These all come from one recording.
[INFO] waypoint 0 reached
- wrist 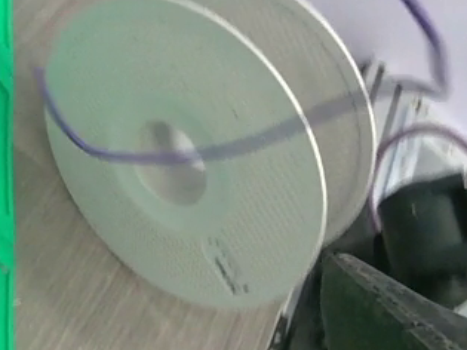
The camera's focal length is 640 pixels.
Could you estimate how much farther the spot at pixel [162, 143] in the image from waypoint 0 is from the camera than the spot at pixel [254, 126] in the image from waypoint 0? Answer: 5.1 cm
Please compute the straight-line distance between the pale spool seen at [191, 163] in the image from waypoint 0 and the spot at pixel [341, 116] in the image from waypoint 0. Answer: 8.8 cm
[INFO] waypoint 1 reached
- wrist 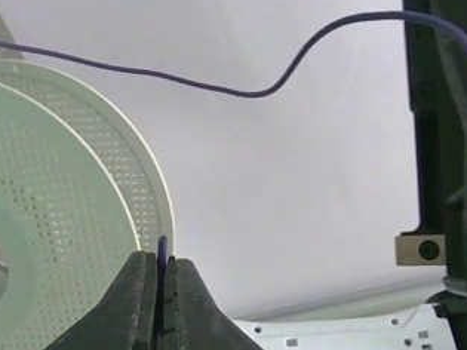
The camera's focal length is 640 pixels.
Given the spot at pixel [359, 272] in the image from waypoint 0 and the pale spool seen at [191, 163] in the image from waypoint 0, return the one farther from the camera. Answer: the pale spool seen at [191, 163] in the image from waypoint 0
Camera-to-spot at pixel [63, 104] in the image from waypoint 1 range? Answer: 35.1 cm
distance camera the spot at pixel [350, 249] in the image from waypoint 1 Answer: 81.2 cm
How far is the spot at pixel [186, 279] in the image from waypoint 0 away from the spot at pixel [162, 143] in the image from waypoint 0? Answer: 9.3 cm
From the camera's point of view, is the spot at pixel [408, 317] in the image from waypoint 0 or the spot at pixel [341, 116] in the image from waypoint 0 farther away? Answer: the spot at pixel [341, 116] in the image from waypoint 0
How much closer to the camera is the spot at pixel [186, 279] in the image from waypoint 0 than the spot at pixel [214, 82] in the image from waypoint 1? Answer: 29.2 cm
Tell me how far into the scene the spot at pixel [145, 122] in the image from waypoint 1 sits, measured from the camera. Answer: 72.7 cm
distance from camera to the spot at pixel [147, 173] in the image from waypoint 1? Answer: 35.4 cm
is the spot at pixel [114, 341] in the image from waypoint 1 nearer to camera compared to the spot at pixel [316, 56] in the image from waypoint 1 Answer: yep
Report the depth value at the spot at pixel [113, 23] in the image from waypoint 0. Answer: 34.3 cm
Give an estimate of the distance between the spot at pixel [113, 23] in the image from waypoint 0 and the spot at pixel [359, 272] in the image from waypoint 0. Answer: 25.3 cm
